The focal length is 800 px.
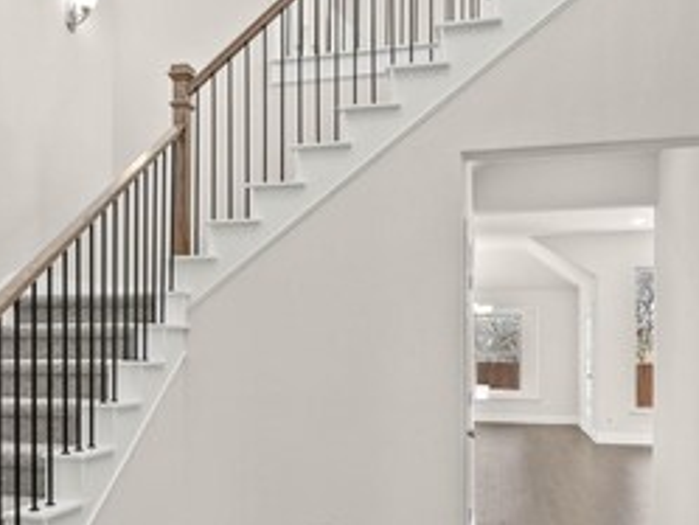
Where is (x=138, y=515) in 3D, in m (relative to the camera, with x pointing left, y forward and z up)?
(0.98, 3.55, -1.17)

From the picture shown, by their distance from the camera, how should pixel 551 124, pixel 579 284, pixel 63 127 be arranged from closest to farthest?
pixel 551 124 < pixel 63 127 < pixel 579 284

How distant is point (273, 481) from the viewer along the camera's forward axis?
155 inches

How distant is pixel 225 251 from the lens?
13.5 ft

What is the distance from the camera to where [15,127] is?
14.7 feet

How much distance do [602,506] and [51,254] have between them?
5.18 meters

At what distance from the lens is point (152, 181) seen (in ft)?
13.5

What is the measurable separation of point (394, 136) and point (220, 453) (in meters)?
1.81

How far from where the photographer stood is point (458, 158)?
3897 mm

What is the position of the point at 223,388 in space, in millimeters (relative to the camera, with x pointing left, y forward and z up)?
(658, 4042, -657)

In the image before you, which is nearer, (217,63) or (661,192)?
(217,63)

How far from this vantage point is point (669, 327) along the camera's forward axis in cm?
488

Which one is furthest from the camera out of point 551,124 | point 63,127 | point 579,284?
point 579,284

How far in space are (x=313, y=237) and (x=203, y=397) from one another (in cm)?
99

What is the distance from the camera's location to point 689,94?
12.1ft

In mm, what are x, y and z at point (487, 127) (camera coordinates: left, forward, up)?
(-632, 3900, 615)

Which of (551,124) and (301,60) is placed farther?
(301,60)

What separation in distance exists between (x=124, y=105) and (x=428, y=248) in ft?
9.38

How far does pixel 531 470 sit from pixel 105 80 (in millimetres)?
5623

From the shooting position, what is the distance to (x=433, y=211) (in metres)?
3.89

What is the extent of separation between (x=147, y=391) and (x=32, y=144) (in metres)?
1.82

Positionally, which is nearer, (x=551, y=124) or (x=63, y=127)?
(x=551, y=124)

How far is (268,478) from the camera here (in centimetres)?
395
